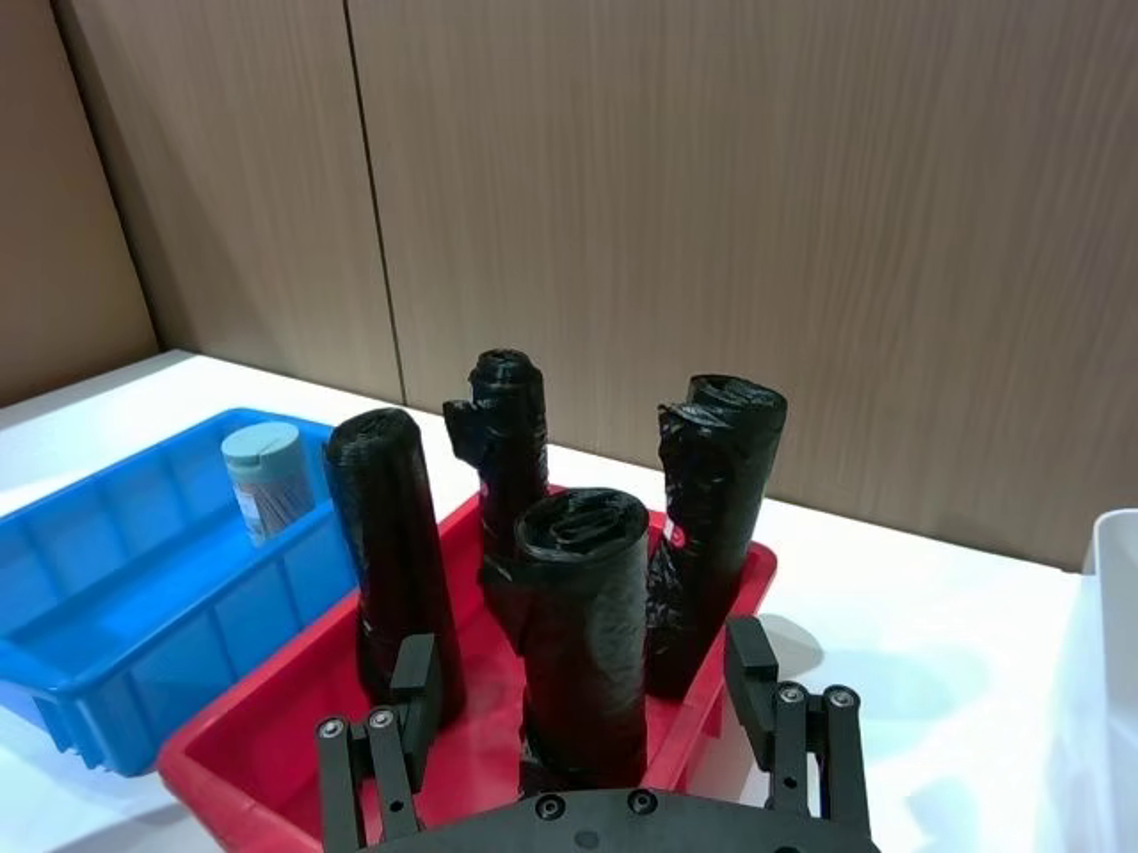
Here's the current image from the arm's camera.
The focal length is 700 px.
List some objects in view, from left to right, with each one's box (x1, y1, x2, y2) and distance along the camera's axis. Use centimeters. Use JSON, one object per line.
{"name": "blue plastic bin", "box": [0, 411, 354, 775], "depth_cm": 45.5}
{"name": "red plastic bin", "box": [158, 496, 775, 853], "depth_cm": 29.1}
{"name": "black plastic bag roll", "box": [325, 409, 466, 720], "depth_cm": 28.5}
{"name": "black plastic bag roll", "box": [443, 348, 548, 631], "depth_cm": 36.4}
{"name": "black plastic bag roll", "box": [494, 489, 649, 796], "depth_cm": 21.6}
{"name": "black plastic bag roll", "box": [645, 375, 788, 698], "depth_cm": 31.0}

